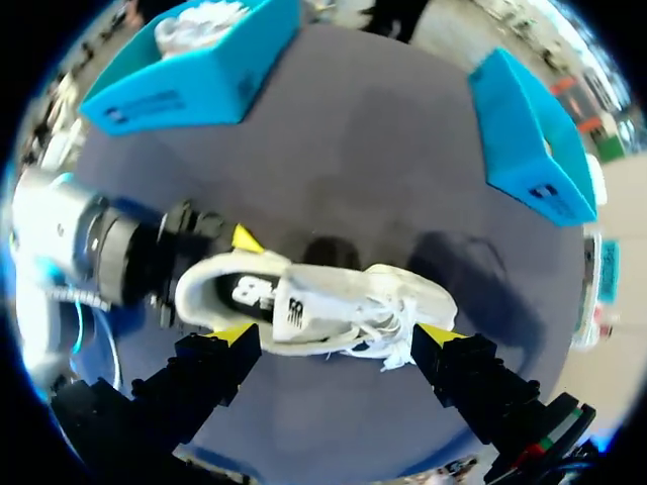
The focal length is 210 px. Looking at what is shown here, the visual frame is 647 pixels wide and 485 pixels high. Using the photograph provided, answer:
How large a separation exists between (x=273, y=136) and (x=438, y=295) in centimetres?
28.4

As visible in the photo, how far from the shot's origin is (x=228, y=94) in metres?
0.186

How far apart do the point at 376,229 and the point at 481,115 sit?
337mm

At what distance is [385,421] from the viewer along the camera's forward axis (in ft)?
0.812

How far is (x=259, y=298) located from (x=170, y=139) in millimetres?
297

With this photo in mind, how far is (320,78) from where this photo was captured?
0.264 m

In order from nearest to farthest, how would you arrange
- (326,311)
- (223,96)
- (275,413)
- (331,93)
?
1. (326,311)
2. (223,96)
3. (275,413)
4. (331,93)

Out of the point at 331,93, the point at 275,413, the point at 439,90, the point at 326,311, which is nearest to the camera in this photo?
the point at 326,311

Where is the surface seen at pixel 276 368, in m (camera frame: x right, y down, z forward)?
(-0.078, 0.155, 0.236)

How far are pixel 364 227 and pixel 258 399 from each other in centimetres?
28.0

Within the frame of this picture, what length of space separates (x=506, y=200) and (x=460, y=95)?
0.236 metres

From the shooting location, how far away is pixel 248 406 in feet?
0.739

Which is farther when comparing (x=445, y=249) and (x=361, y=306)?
(x=445, y=249)

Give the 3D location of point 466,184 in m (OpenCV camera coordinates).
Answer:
(0.207, -0.102, 0.284)

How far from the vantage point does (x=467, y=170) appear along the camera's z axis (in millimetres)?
287

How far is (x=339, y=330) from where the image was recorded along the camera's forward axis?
0.561ft

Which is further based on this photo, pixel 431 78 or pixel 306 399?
pixel 431 78

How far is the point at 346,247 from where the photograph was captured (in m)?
0.256

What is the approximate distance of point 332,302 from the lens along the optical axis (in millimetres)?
162

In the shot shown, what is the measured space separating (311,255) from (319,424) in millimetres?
256

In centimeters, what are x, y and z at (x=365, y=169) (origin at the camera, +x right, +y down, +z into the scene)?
(3.7, -10.4, 26.4)

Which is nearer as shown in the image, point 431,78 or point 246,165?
point 246,165

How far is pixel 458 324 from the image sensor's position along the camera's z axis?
10.65 inches
